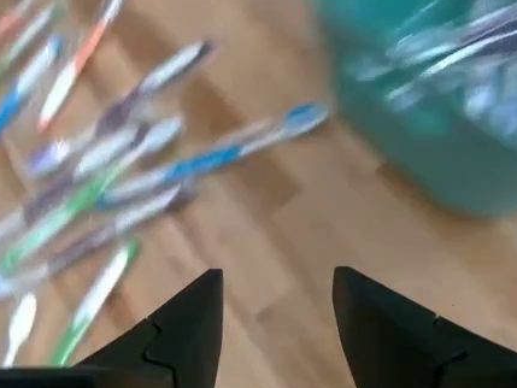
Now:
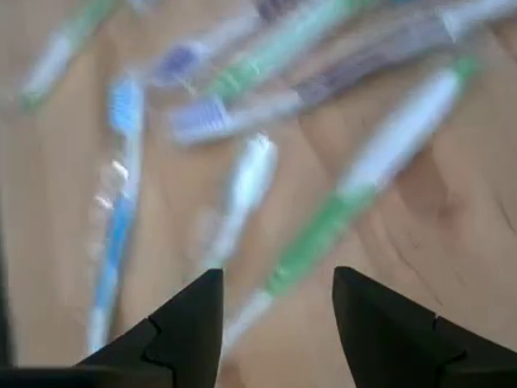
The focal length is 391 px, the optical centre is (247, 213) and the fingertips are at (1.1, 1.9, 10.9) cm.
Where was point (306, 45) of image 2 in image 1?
[53, 233]
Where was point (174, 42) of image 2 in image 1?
out of view
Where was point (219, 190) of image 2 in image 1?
[2, 335]
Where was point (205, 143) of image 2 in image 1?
out of view
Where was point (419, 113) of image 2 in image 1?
[113, 270]
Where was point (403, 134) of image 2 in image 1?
[105, 284]
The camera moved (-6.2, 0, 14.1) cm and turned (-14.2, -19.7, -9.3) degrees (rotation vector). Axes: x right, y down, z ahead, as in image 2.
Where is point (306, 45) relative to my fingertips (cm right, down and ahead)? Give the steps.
In image 1: (53, 233)
Lens distortion: small
With the camera's turn undone = (53, 233) rotated by (14.2, 19.7, 9.3) degrees = (205, 118)
Parallax in x = 205 − 306 = -101 px
Pixels from centre = 205 − 247 = -42 px
Depth = (focal length × move right − pixels from centre × move ahead) / parallax = (391 × (-6.2) − (-42) × 14.1) / (-101) = (-2424.2 − (-592.2)) / (-101) = -1832 / (-101) = 18.1 cm
Right of the camera = (x − centre x) × depth / focal length = (306 − 247) × 18.1 / 391 = 2.7 cm
Down from the camera = (y − centre y) × depth / focal length = (45 − 213) × 18.1 / 391 = -7.8 cm
From the fingertips = (right, down, depth) − fingertips = (2.7, -7.8, 18.1) − (1.1, 1.9, 10.9) = (1.6, -9.7, 7.2) cm
Is that point where the fingertips would close? no
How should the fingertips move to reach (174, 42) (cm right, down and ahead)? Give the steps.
In image 1: out of view, so can't triangulate
Depth ≈ 21.8 cm
Right of the camera = (x − centre x) × depth / focal length = (174 − 247) × 21.8 / 391 = -4.1 cm
Down from the camera = (y − centre y) × depth / focal length = (42 − 213) × 21.8 / 391 = -9.5 cm
From the fingertips = (right, down, depth) − fingertips = (-4.1, -9.5, 21.8) − (1.1, 1.9, 10.9) = (-5.2, -11.4, 10.9) cm
Is that point where the fingertips would close? no
